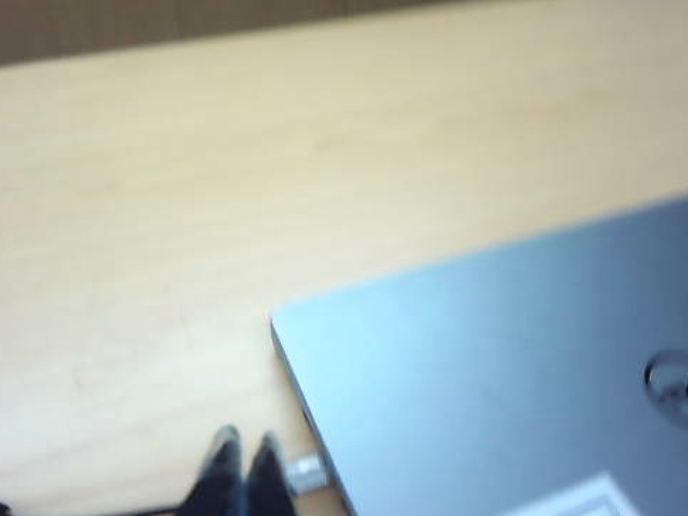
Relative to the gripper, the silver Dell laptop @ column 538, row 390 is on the right.
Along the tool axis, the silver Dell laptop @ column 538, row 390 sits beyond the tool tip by 0.150 metres.
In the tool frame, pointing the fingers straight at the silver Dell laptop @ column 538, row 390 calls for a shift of 0.111 metres right and 0.135 metres down.
